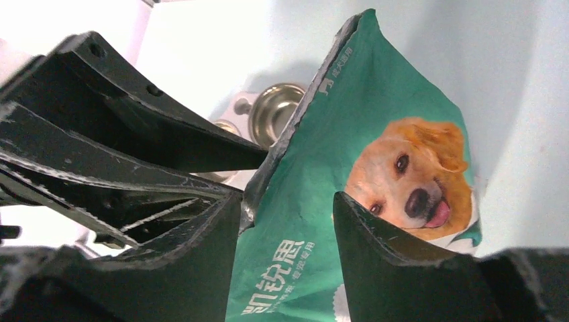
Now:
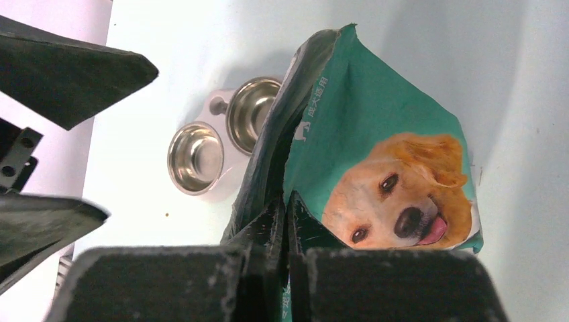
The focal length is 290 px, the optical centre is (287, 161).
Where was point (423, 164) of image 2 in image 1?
[430, 148]
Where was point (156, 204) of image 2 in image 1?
hidden
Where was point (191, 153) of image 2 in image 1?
hidden
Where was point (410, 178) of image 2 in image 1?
[419, 160]
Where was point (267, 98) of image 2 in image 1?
[289, 103]
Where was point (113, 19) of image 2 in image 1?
[151, 24]
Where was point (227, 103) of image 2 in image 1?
[251, 104]
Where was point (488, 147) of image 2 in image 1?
[493, 159]
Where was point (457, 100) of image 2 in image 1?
[467, 114]
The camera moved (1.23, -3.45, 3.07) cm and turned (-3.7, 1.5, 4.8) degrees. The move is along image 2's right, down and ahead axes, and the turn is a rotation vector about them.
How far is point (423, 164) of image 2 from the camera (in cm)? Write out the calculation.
Same point in image 1: (430, 148)
Lens distortion: small
Corrected for the turn = (430, 148) rotated by (3.7, -1.5, -4.8) degrees = (419, 118)
Parallax in y = 118 - 164 = -46 px
Pixels from centre = 118 - 161 = -43 px
Depth = (focal length * move down - pixels from centre * move ahead) / parallax = (290 * (-3.45) - (-43) * 3.07) / (-46) = (-1000.5 - (-132.01)) / (-46) = -868.49 / (-46) = 18.9 cm
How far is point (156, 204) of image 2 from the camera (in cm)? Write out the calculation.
Same point in image 1: hidden, so can't triangulate
Depth by eye ≈ 63.0 cm
